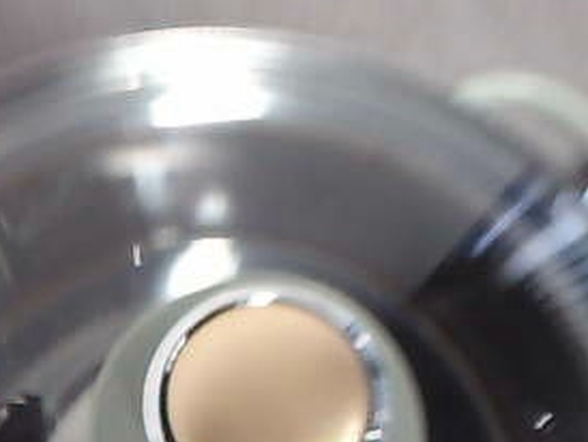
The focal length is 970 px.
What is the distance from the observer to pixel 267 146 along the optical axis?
0.280 metres

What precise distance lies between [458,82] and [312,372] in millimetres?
282

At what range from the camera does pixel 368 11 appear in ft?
1.488

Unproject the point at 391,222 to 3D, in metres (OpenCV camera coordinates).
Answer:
(0.029, 0.000, 0.290)

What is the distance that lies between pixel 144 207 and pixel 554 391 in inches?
5.01

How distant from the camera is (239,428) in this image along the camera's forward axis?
0.180 metres

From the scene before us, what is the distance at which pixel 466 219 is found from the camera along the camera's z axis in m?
0.286

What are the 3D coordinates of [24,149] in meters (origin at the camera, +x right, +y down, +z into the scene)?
(-0.071, -0.019, 0.260)

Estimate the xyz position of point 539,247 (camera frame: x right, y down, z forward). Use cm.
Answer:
(7.1, 0.8, 27.8)

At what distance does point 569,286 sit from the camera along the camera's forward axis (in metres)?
0.274

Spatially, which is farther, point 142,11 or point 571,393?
point 142,11

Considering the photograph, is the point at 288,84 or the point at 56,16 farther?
the point at 56,16

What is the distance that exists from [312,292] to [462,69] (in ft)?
0.902

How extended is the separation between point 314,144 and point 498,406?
0.095 metres

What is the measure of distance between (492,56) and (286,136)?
20.2cm

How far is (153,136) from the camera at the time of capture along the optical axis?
0.884 feet

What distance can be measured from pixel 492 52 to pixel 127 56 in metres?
0.232

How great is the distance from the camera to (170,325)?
0.193m

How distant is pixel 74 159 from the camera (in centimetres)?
26.4

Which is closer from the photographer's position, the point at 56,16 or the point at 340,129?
the point at 340,129

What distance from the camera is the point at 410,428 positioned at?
19.5 cm
